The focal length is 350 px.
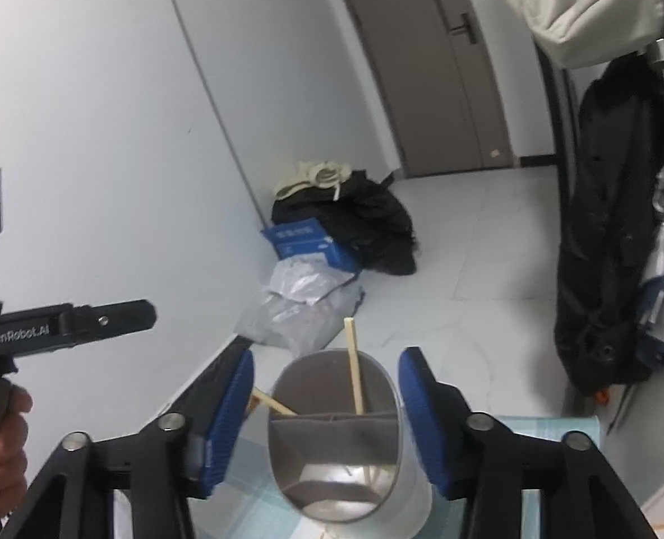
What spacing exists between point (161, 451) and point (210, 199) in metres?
1.264

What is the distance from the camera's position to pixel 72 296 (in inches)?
31.59

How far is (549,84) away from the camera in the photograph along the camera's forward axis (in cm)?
60.6

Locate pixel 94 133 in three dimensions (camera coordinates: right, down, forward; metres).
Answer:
(-0.741, -0.422, 0.830)

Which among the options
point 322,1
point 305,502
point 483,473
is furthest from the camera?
point 322,1

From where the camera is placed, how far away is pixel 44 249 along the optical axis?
727mm

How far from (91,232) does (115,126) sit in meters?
0.353

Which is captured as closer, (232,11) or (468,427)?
(468,427)

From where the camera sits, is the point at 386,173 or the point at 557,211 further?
the point at 386,173

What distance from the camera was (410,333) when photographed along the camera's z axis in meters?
1.121

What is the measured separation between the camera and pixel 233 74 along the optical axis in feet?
4.216

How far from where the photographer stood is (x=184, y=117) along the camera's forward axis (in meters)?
1.107

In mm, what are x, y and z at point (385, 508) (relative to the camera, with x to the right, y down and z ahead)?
(37, 166, 196)

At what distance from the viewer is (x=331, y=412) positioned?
26.6cm

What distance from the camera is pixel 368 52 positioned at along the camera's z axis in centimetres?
210.3

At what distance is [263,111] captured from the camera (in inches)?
56.94

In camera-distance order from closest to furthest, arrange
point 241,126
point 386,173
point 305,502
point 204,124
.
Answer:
point 305,502 → point 204,124 → point 241,126 → point 386,173

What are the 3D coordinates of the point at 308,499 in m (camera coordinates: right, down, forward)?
(-0.017, 0.175, 0.221)

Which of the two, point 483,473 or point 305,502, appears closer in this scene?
point 483,473

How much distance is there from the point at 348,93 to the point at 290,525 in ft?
7.527

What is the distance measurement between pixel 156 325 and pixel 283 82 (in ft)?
4.255

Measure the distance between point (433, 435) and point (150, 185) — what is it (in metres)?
1.170

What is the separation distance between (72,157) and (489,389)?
4.471ft
